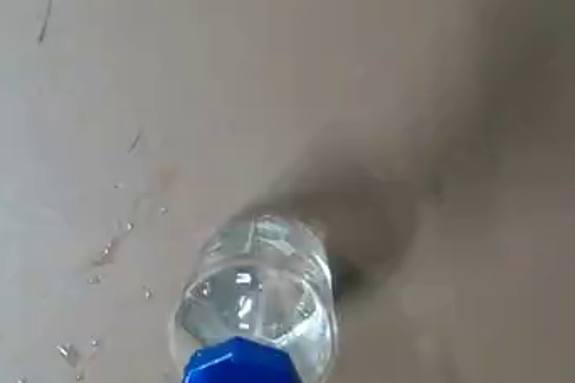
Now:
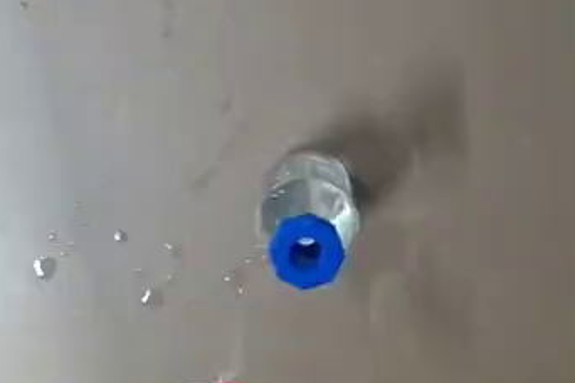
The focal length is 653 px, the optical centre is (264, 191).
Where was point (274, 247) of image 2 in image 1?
out of view
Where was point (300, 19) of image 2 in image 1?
[247, 14]
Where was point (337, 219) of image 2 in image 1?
[298, 339]
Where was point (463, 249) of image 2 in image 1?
[496, 356]
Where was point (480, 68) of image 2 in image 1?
[521, 87]
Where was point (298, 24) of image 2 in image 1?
[245, 22]
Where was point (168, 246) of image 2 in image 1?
[61, 351]
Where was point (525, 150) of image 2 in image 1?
out of view
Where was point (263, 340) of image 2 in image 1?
out of view
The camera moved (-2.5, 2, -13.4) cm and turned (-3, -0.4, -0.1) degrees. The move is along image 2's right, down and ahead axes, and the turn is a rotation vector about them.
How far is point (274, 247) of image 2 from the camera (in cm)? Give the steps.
Same point in image 1: out of view, so can't triangulate
Depth by eye ≈ 30.9 cm
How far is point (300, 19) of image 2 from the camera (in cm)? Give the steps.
Same point in image 1: (247, 14)
Lens distortion: small
Without the rotation = (247, 14) rotated by (3, 0.4, 0.1) degrees = (252, -23)
Disparity in x = 252 − 300 = -48 px
Pixels from centre = 252 − 264 = -12 px
Depth = (focal length × move right − pixels from centre × move ahead) / disparity = (653 × (-2.5) − (-12) × (-13.4)) / (-48) = (-1632.5 − 160.8) / (-48) = -1793.3 / (-48) = 37.4 cm
